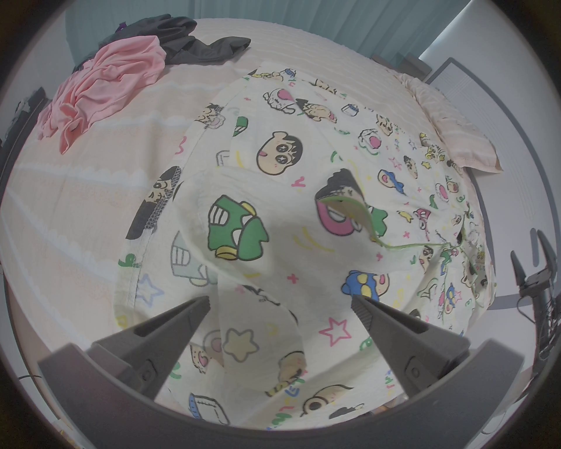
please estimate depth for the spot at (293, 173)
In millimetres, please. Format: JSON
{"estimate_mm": 123}
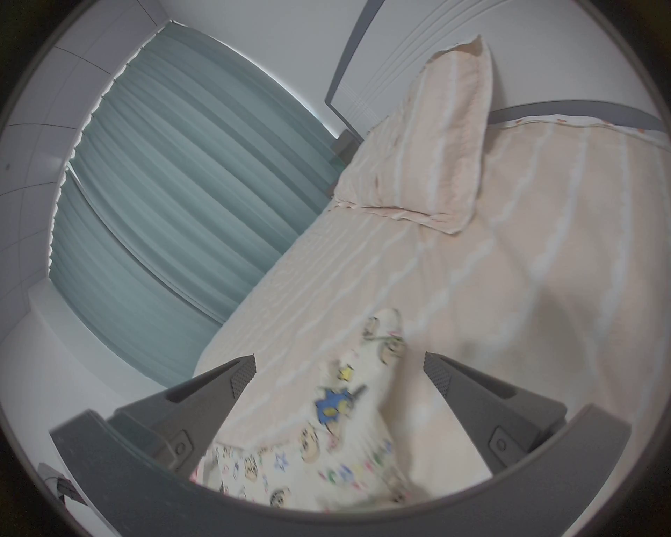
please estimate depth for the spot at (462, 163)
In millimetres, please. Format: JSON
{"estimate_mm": 223}
